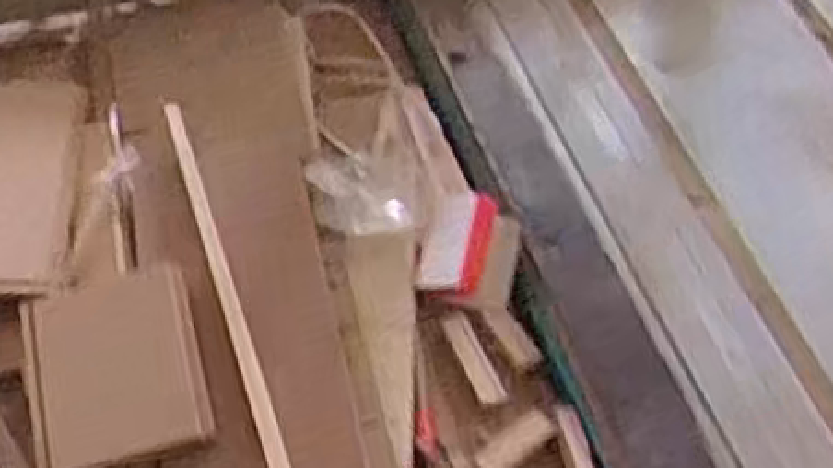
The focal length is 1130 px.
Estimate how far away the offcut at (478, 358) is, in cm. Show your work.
Opposite edges: (448, 313), (497, 404)
Physical span ≈ 6.8 cm
Span in pixels = √((497 − 448)² + (404 − 313)²) = 103 px
Distance = focal length × physical span ÷ span in pixels = 1130 × 6.8 ÷ 103 = 74.6 cm
